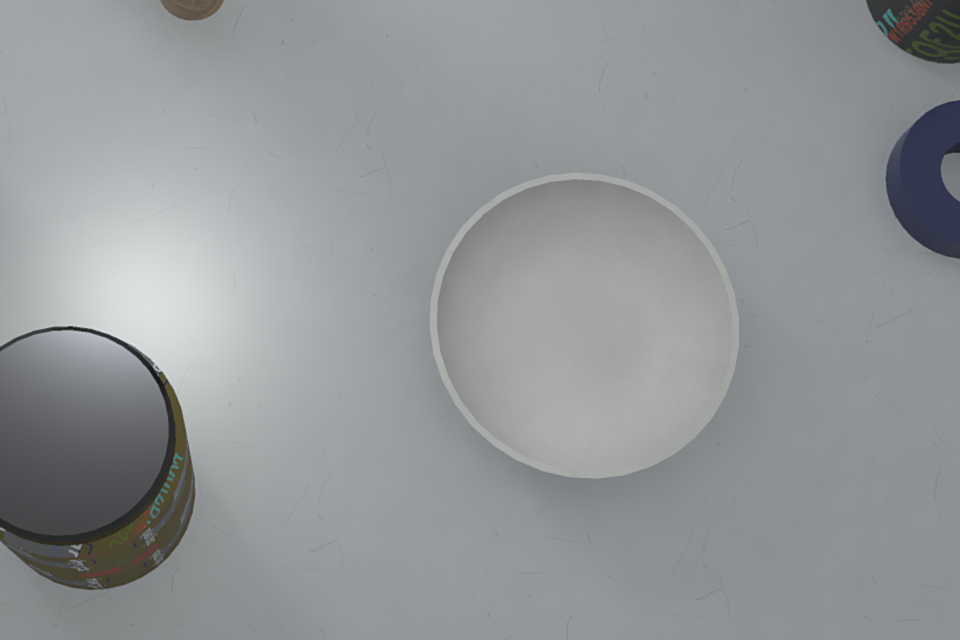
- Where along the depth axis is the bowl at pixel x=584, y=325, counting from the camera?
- About 31.7 in.
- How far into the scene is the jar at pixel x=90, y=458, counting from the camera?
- About 24.5 in.
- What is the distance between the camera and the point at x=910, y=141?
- About 32.7 in.
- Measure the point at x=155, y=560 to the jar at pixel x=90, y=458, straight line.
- About 4.8 in.
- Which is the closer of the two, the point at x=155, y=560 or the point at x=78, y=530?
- The point at x=78, y=530.
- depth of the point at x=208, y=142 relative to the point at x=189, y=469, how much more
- About 4.6 in.
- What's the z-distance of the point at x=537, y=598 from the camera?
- About 30.7 in.
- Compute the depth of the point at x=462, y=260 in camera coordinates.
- About 31.0 in.
